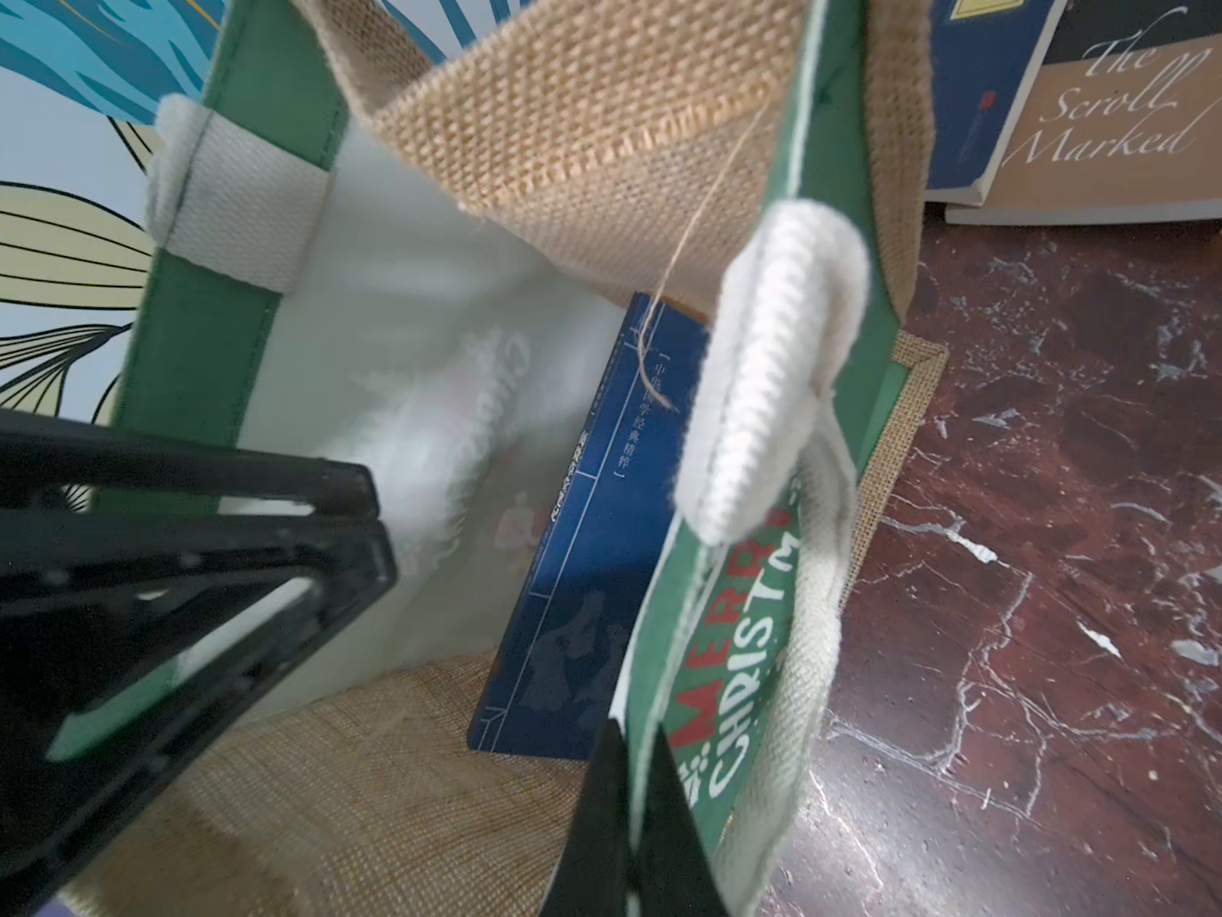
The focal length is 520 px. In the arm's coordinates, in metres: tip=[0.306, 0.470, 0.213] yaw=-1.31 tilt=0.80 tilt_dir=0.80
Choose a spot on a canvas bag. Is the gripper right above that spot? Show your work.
Canvas bag: at (434, 819)
Going straight down, the gripper lands at: (809, 630)
Offset right in the image ~ -0.106 m
Offset up in the image ~ -0.052 m
Image right, in the arm's axes = (cos(yaw), sin(yaw)) = (cos(-1.31), sin(-1.31)) = (0.258, -0.966)
Image up, in the arm's axes = (-sin(yaw), cos(yaw)) = (0.966, 0.258)
Move = offset right * image right + offset up * image up = -0.106 * (0.258, -0.966) + (-0.052) * (0.966, 0.258) = (-0.078, 0.089) m
New position = tip + move = (0.306, 0.470) + (-0.078, 0.089) = (0.228, 0.559) m
Length of the move = sqrt((-0.078)**2 + 0.089**2) = 0.118 m
Lined up (within 0.02 m)? 0.118 >= 0.02, so no
